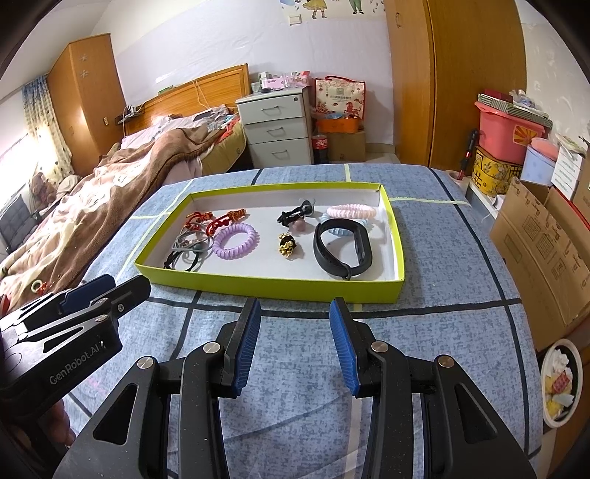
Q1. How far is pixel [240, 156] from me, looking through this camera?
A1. From where the picture was taken, pixel [240, 156] is about 137.1 cm away.

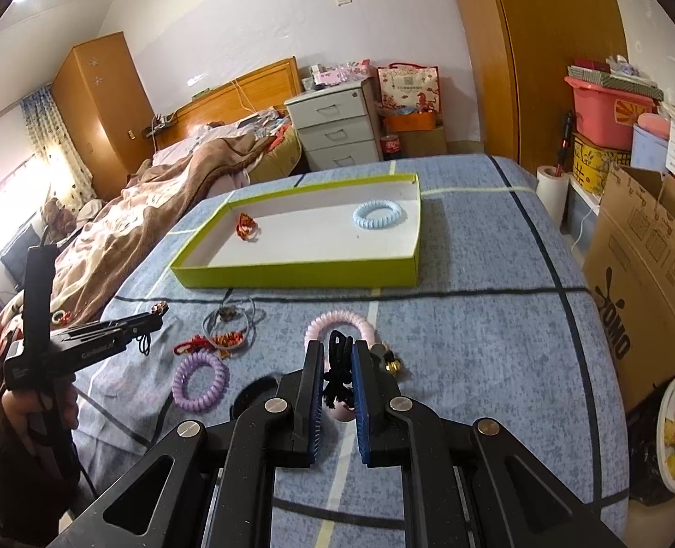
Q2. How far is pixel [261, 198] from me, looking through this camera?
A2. From where the picture was taken, pixel [261, 198] is about 37.7 cm away.

